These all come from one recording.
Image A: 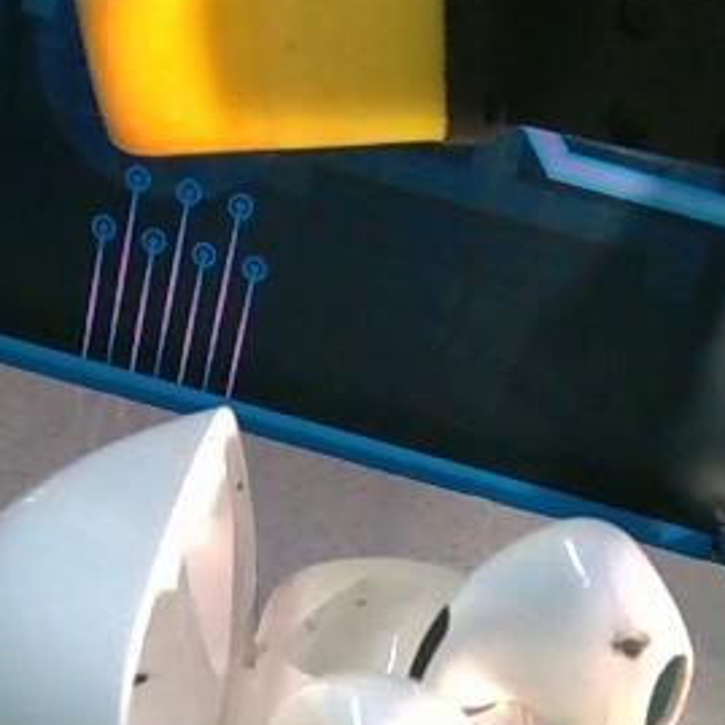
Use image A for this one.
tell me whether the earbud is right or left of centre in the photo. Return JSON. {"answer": "right"}
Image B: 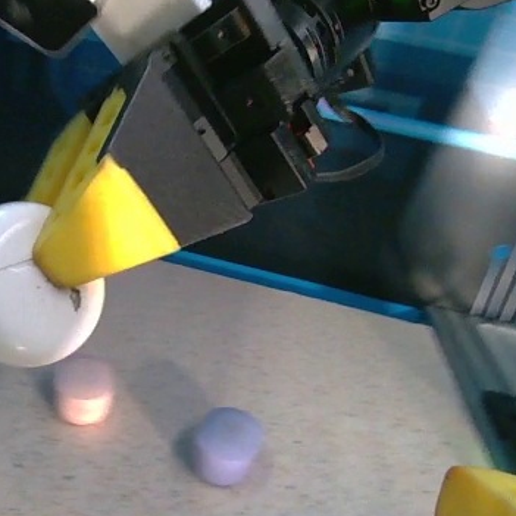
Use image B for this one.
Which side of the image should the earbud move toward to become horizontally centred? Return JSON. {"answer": "right"}
